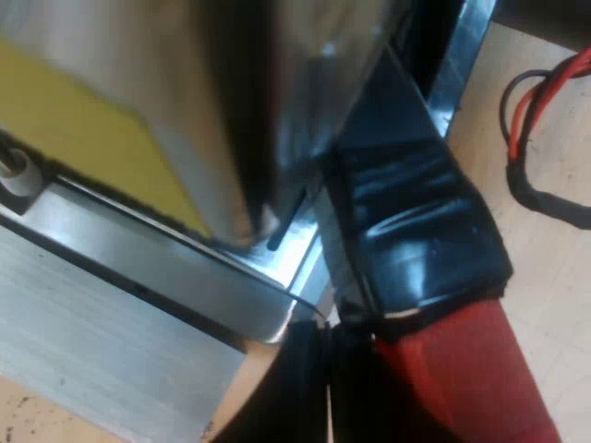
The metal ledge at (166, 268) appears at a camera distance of 22.3 cm.
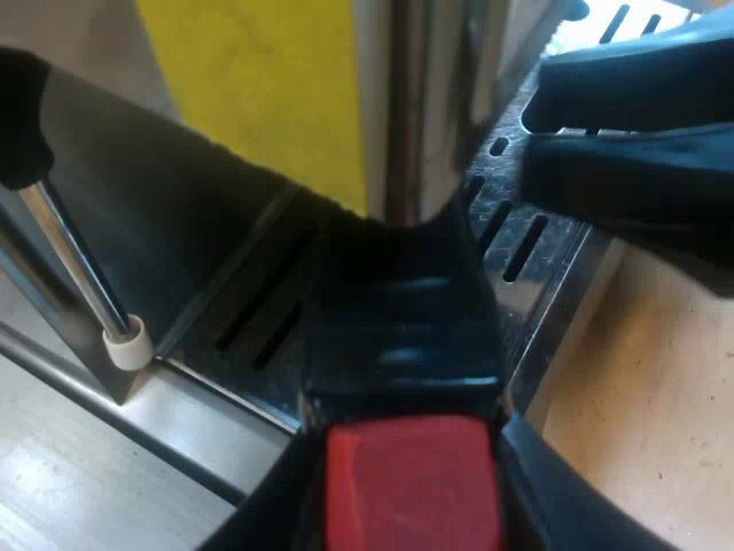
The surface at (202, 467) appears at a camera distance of 23.5 cm.
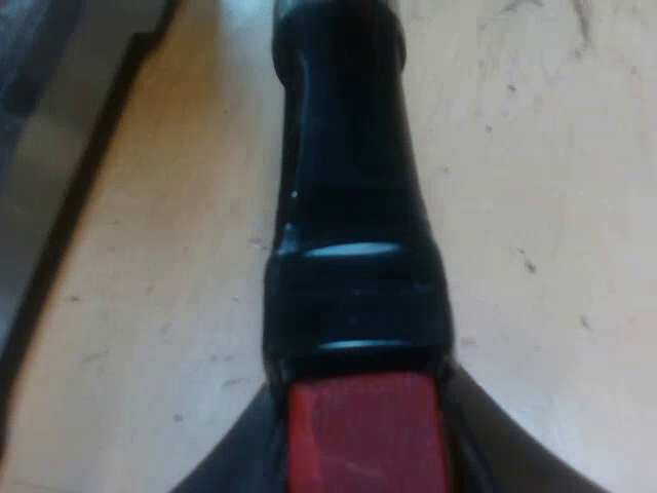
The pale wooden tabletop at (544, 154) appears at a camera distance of 23.9 cm.
